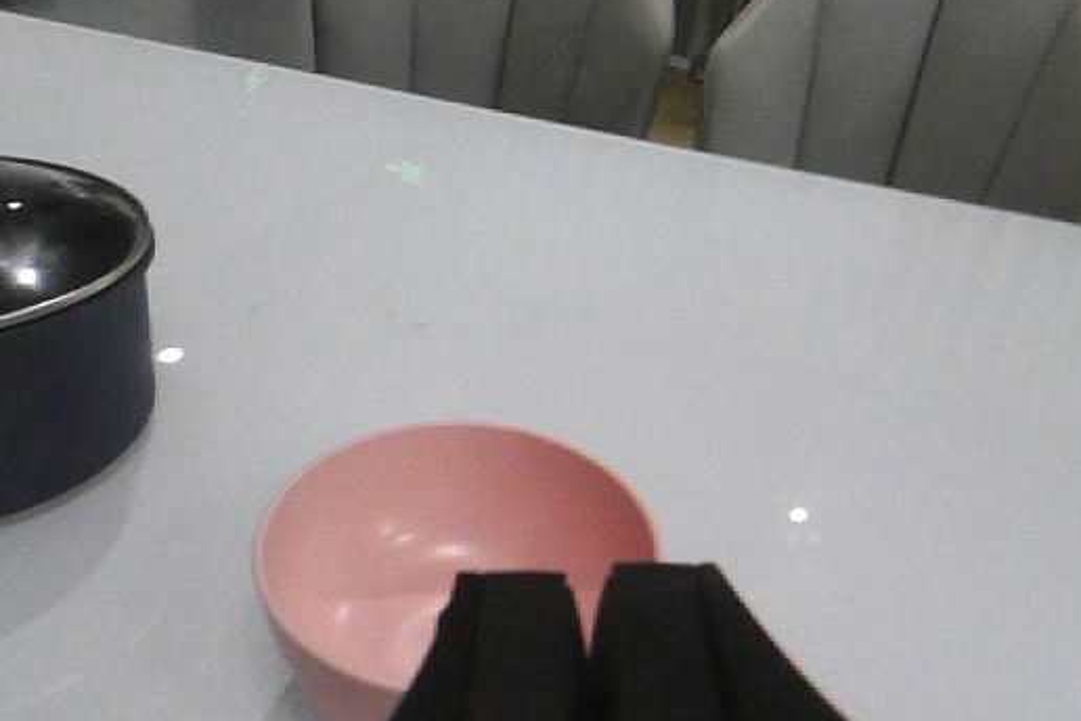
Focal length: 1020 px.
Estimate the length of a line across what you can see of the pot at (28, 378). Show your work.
True size ≈ 15.6 cm
Edges: (27, 160), (27, 506)
Apparent size = 506 - 160 = 346 px
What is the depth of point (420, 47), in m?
1.289
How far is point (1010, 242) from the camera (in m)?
0.784
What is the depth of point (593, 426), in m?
0.517
